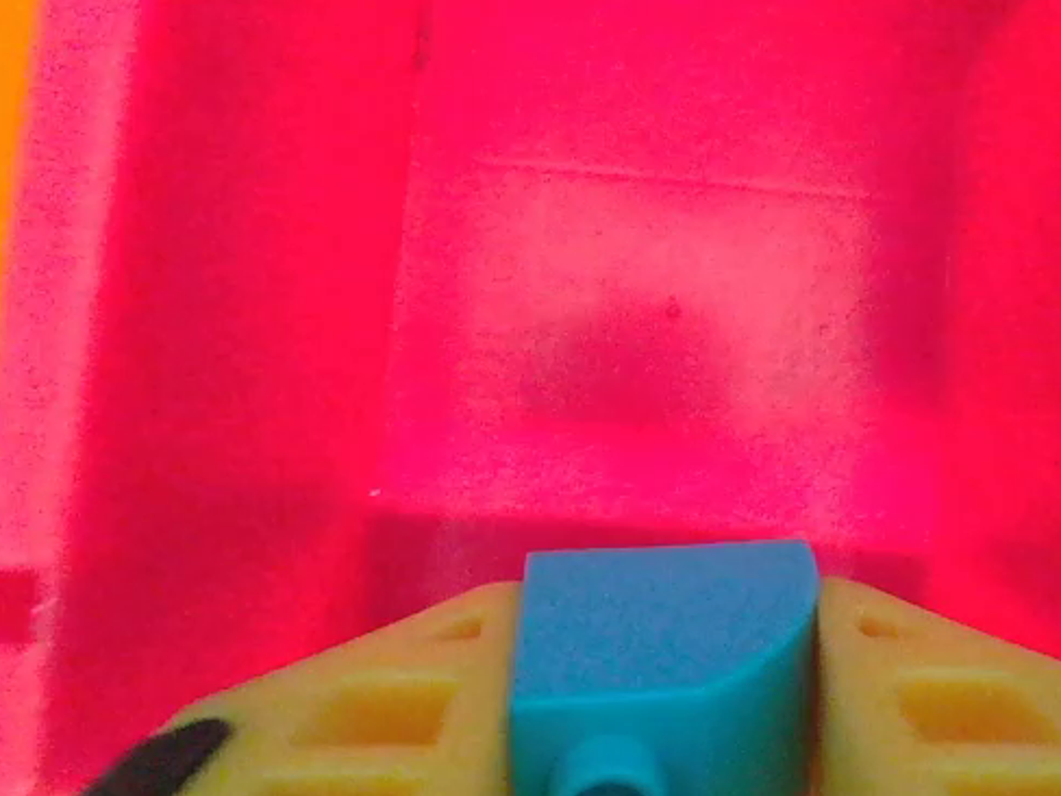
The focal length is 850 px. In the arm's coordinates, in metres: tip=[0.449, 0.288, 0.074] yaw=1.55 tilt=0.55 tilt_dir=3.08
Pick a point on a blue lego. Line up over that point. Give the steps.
Blue lego: pixel (659, 664)
Spot straight below the gripper: (670, 629)
Error right in the picture ~ -0.001 m
Error up in the picture ~ 0.003 m
Picture right, in the arm's axes = (cos(yaw), sin(yaw)) = (cos(1.55), sin(1.55)) = (0.021, 1.000)
Picture up, in the arm's axes = (-sin(yaw), cos(yaw)) = (-1.000, 0.021)
Move = error right * picture right + error up * picture up = -0.001 * (0.021, 1.000) + 0.003 * (-1.000, 0.021) = (-0.003, -0.001) m
Goal = tip + move = (0.449, 0.288) + (-0.003, -0.001) = (0.446, 0.287) m
Distance to move = sqrt((-0.003)**2 + (-0.001)**2) = 0.003 m
Lined up already (within 0.02 m)? 0.003 < 0.02, so yes
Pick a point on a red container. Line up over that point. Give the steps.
Red container: pixel (655, 305)
Spot straight below the gripper: (670, 629)
Error right in the picture ~ -0.001 m
Error up in the picture ~ 0.041 m
Picture right, in the arm's axes = (cos(yaw), sin(yaw)) = (cos(1.55), sin(1.55)) = (0.021, 1.000)
Picture up, in the arm's axes = (-sin(yaw), cos(yaw)) = (-1.000, 0.021)
Move = error right * picture right + error up * picture up = -0.001 * (0.021, 1.000) + 0.041 * (-1.000, 0.021) = (-0.041, 0.000) m
Goal = tip + move = (0.449, 0.288) + (-0.041, 0.000) = (0.408, 0.288) m
Distance to move = sqrt((-0.041)**2 + 0.000**2) = 0.041 m
Lined up already (within 0.02 m)? 0.041 >= 0.02, so no
